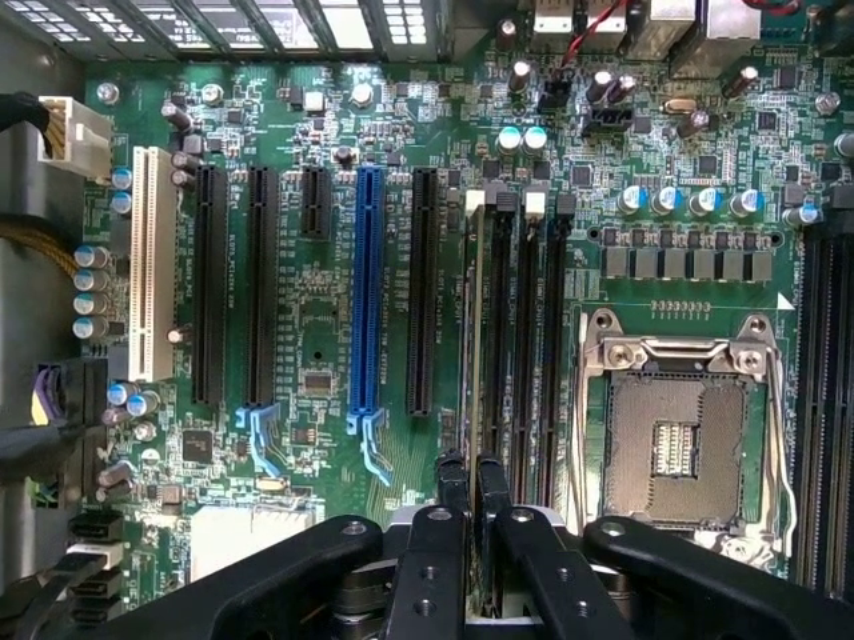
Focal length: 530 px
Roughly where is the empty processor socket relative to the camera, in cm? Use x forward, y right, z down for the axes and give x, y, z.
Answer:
[19.4, 9.5, 4.3]
